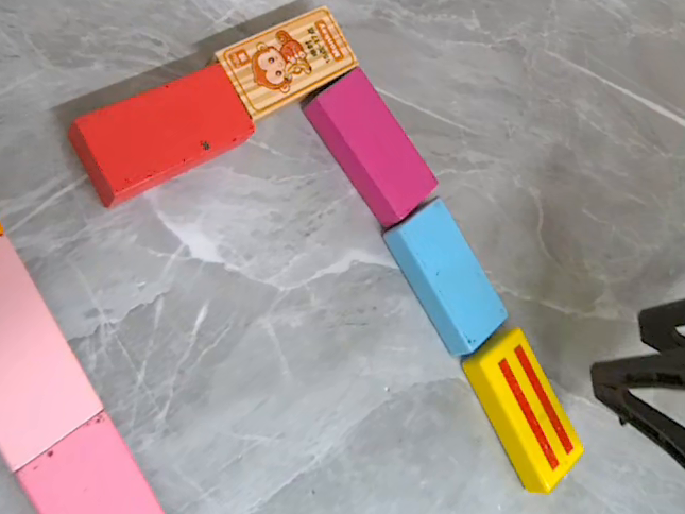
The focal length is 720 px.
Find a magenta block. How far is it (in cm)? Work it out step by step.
Pixel: (371, 146)
Edge pixels: (329, 86), (415, 210)
Size in pixels = sqrt((415 - 329)^2 + (210 - 86)^2) = 151 px
Real size ≈ 6.1 cm
Depth = focal length * real size / size in pixels = 720 * 6.1 / 151 = 29.1 cm
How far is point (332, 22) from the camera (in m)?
0.311
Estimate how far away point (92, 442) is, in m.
0.218
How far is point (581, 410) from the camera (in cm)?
33.5
